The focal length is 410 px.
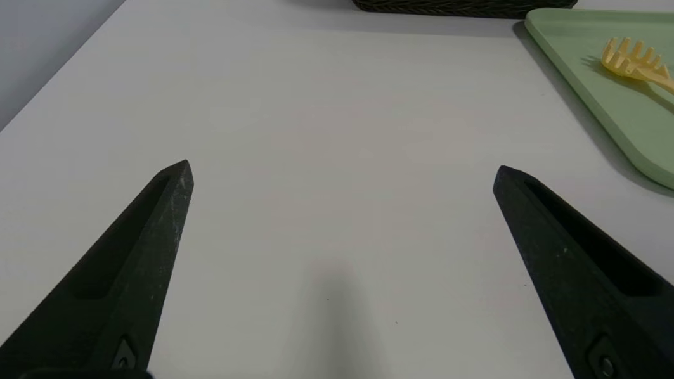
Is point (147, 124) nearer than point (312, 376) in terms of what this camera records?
No

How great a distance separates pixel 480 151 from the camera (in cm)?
28.5

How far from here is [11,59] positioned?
29.1 cm

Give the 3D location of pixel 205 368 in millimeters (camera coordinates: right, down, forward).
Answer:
(-56, 76, 170)

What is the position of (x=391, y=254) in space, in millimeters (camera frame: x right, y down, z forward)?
(28, 34, 218)

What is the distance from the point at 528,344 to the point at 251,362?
124mm

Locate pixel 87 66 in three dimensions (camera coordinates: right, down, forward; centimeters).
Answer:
(-21.4, -10.6, 33.5)

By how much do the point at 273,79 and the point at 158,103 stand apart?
0.094 m

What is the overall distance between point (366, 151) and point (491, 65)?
0.567 ft

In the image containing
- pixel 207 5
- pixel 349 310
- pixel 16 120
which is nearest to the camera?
pixel 349 310

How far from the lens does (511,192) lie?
11.8cm

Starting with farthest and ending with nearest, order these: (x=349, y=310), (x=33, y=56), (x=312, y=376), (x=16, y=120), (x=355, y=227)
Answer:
(x=33, y=56) > (x=16, y=120) > (x=355, y=227) > (x=349, y=310) > (x=312, y=376)

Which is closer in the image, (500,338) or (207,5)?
(500,338)

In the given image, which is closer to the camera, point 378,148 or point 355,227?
point 355,227

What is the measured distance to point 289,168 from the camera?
0.856 ft

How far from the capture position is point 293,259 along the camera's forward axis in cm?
21.2

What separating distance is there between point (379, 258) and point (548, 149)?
158 mm

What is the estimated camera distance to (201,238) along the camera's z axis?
0.217 metres

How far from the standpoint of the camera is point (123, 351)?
0.073 metres

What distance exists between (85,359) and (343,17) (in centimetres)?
42.6

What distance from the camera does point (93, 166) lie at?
0.822 feet

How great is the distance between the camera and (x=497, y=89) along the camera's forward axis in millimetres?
342

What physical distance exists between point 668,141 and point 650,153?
0.080 feet
